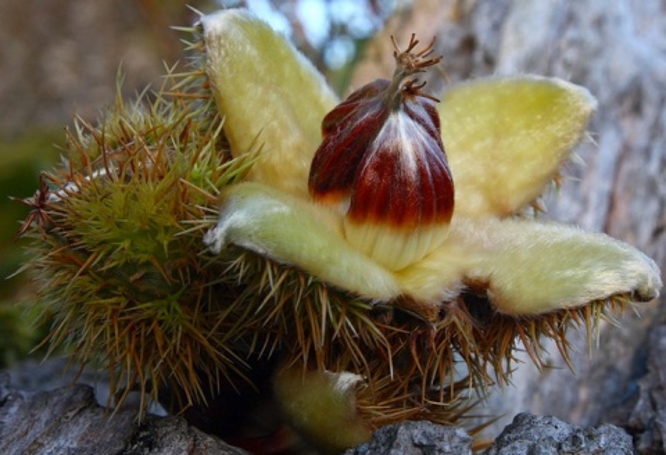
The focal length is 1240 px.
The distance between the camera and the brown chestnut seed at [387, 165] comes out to 16.7 cm.
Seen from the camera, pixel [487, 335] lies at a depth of 16.5 cm.
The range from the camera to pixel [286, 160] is 17.8 cm.
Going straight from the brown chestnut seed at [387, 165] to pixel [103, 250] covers 4.0 cm.
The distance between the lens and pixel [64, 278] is 16.3 cm.
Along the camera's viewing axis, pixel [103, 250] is 15.9 cm out.
